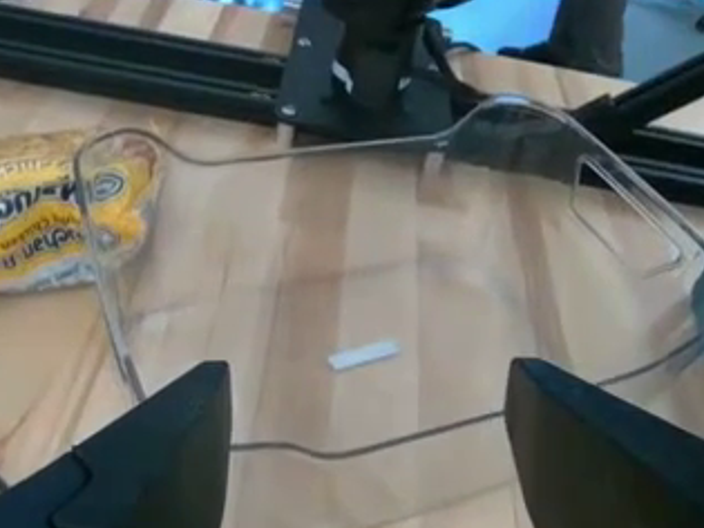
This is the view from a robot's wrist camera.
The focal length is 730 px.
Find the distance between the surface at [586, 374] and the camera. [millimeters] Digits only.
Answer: 400
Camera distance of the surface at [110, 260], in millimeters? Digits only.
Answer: 358
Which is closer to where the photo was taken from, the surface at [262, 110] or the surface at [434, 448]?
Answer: surface at [434, 448]
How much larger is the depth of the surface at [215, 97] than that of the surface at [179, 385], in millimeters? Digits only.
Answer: 420
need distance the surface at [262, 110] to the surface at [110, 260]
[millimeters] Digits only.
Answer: 197
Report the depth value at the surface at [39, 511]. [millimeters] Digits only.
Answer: 60
